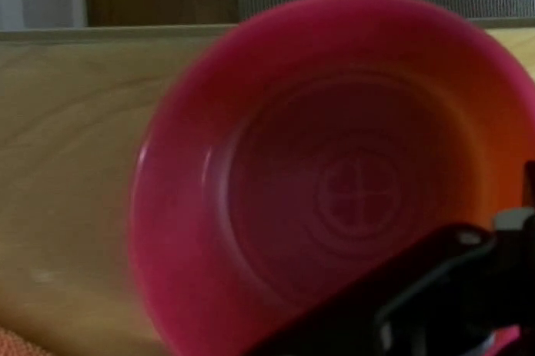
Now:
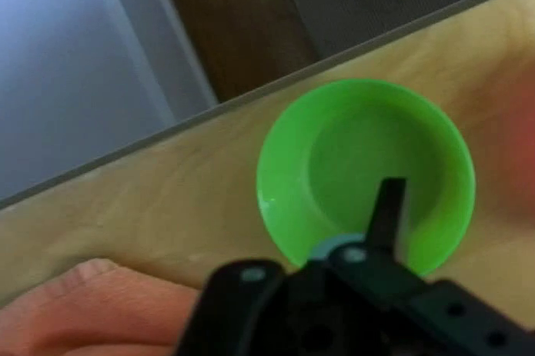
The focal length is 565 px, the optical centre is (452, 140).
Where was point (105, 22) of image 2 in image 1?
out of view
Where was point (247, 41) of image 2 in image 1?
out of view
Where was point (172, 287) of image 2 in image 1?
out of view
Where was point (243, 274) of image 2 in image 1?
on the gripper
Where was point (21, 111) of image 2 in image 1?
out of view
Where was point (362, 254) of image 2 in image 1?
on the gripper
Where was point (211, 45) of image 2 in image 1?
out of view
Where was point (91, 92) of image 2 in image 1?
out of view
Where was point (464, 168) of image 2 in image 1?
out of view
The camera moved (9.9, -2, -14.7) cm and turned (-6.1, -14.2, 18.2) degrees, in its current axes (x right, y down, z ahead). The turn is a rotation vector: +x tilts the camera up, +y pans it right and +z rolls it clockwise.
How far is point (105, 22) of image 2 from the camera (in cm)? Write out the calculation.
Match in image 1: out of view, so can't triangulate
Estimated depth ~ 88.1 cm
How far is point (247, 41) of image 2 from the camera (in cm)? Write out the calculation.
Match in image 1: out of view, so can't triangulate
Estimated depth ~ 111.0 cm
